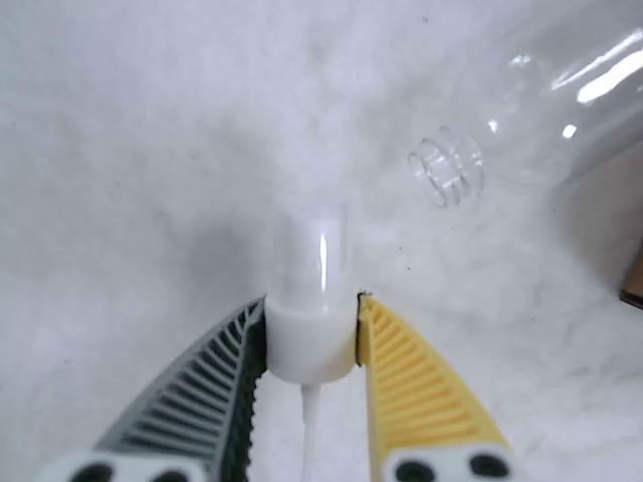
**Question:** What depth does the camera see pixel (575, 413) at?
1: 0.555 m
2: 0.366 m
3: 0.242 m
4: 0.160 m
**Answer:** 4: 0.160 m

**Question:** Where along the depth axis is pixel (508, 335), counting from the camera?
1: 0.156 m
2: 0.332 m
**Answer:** 1: 0.156 m

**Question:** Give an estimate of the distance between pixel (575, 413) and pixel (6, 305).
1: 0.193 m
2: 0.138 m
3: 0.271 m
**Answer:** 1: 0.193 m

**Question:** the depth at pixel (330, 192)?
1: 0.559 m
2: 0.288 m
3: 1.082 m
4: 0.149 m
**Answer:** 4: 0.149 m

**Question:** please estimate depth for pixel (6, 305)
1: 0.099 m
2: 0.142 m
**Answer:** 2: 0.142 m

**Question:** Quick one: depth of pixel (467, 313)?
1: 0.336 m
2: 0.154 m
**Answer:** 2: 0.154 m

